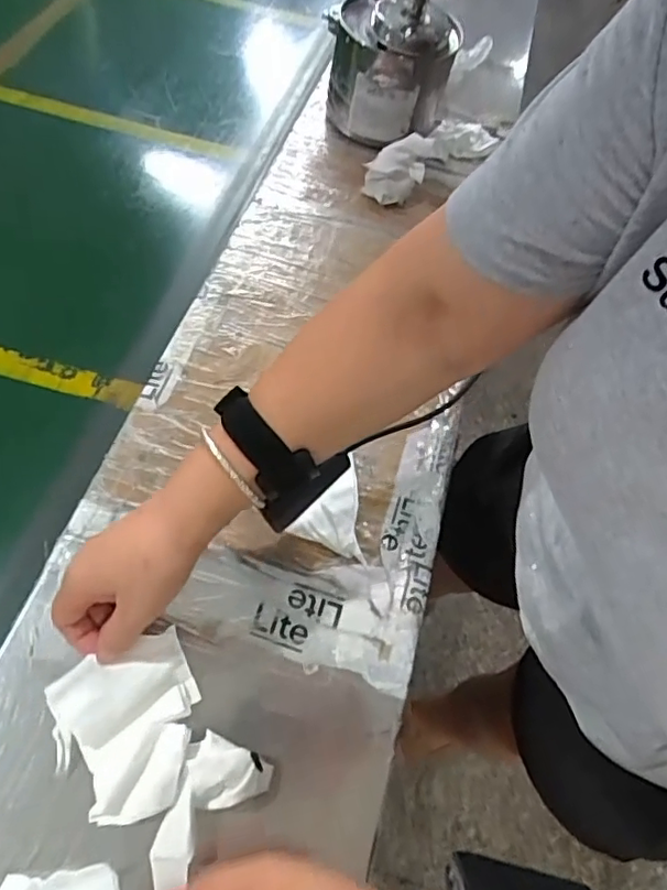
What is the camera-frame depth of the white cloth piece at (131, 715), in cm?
38.0
